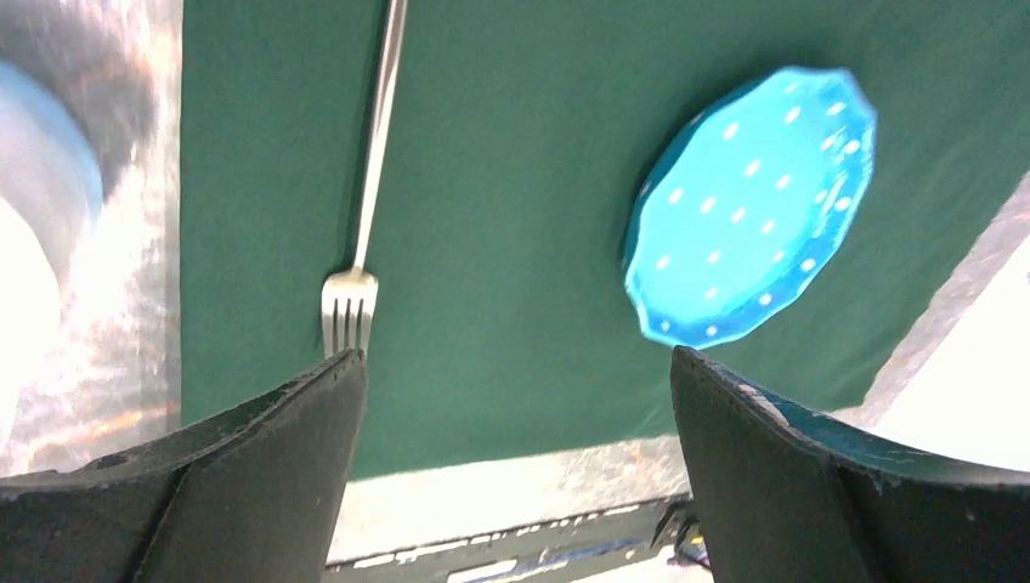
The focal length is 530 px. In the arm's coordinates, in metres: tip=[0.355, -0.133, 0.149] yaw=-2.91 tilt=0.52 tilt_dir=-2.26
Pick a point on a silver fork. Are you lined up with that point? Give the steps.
Silver fork: at (349, 290)
Spot straight below the gripper: (402, 194)
Offset right in the picture: about -0.034 m
Offset up in the picture: about -0.044 m
Picture right, in the arm's axes = (cos(yaw), sin(yaw)) = (cos(-2.91), sin(-2.91)) = (-0.973, -0.230)
Picture up, in the arm's axes = (-sin(yaw), cos(yaw)) = (0.230, -0.973)
Move = offset right * picture right + offset up * picture up = -0.034 * (-0.973, -0.230) + (-0.044) * (0.230, -0.973) = (0.023, 0.051) m
Target = tip + move = (0.355, -0.133) + (0.023, 0.051) = (0.378, -0.082) m
Length of the move = sqrt(0.023^2 + 0.051^2) = 0.056 m
Lined up (within 0.02 m)? 0.056 >= 0.02, so no
